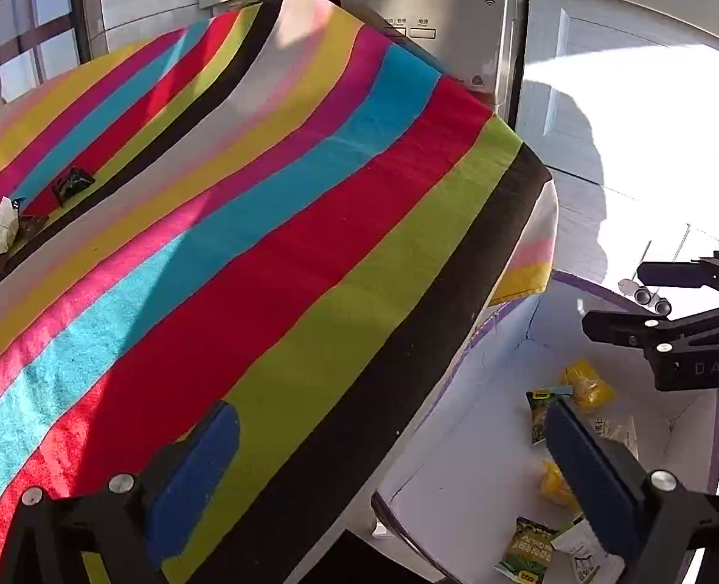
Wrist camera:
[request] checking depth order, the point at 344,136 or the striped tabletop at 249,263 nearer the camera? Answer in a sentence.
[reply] Comparing how far the point at 344,136 and the striped tabletop at 249,263 are from the camera, the nearer is the striped tabletop at 249,263.
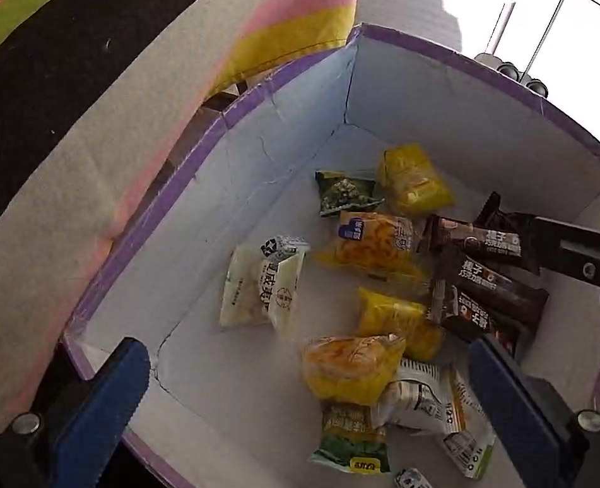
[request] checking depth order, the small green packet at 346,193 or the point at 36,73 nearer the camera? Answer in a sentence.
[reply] Comparing how far the small green packet at 346,193 and the point at 36,73 are from the camera, the nearer is the point at 36,73.
